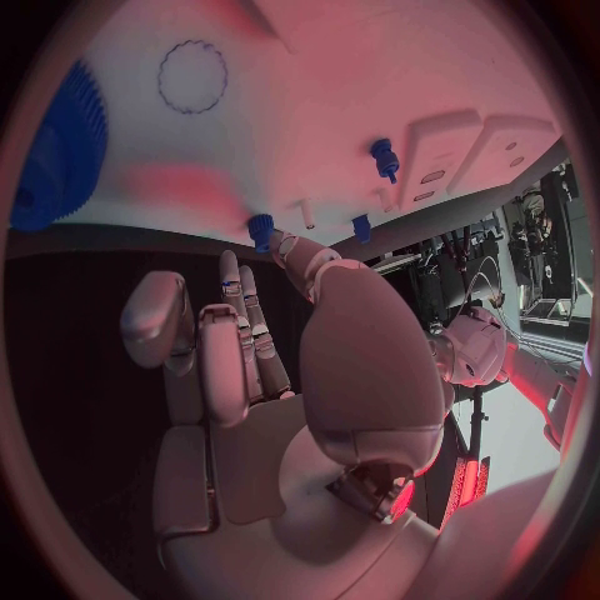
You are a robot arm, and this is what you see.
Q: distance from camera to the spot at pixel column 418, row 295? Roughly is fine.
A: Approximately 196 cm.
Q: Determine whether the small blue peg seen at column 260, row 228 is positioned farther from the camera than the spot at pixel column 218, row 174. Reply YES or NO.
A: YES.
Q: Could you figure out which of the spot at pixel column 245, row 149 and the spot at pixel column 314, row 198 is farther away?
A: I'd go with the spot at pixel column 314, row 198.
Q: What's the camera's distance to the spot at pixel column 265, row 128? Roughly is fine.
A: Its depth is about 6 cm.
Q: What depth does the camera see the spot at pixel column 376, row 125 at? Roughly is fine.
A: 7 cm from the camera.
